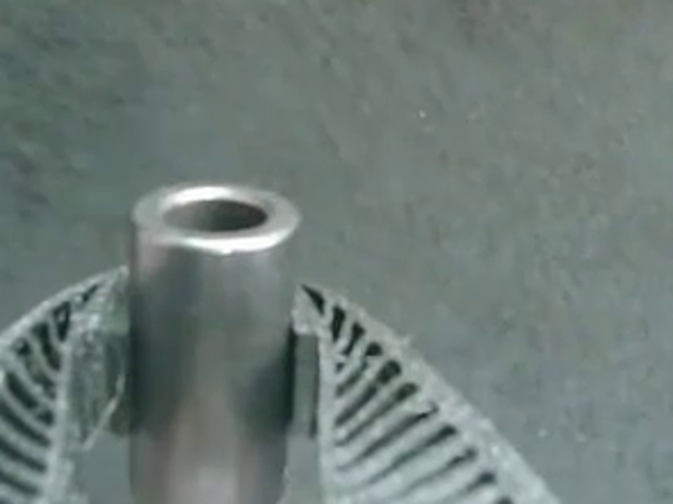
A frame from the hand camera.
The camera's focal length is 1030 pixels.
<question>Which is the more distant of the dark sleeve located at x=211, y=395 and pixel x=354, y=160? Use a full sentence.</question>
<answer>Between the dark sleeve located at x=211, y=395 and pixel x=354, y=160, the one lying at greater depth is pixel x=354, y=160.</answer>
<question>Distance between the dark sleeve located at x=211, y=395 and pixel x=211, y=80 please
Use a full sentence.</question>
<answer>The Euclidean distance from the dark sleeve located at x=211, y=395 to pixel x=211, y=80 measures 119 mm.</answer>
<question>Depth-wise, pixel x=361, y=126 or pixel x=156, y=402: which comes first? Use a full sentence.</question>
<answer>In this photo, of pixel x=361, y=126 and pixel x=156, y=402, the one closer to the camera is pixel x=156, y=402.</answer>
